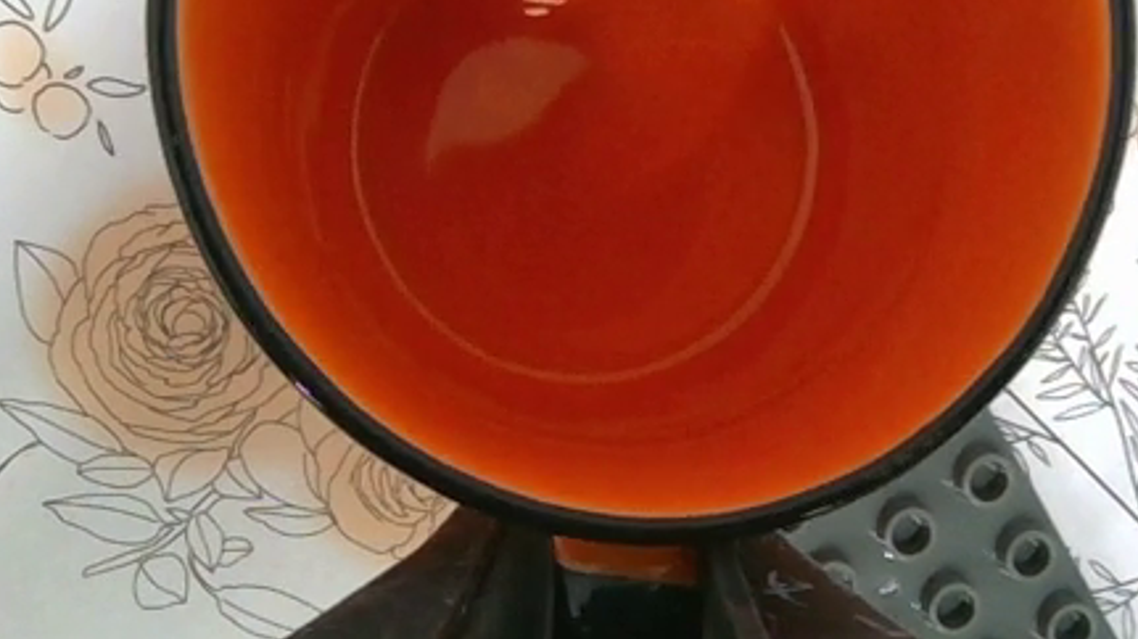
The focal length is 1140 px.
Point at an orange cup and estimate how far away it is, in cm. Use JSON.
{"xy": [640, 117], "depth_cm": 16.2}
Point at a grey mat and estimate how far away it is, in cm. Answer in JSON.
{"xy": [943, 539], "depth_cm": 19.4}
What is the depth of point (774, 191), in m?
0.163
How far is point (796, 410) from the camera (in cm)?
12.6
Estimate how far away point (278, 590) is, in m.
0.185
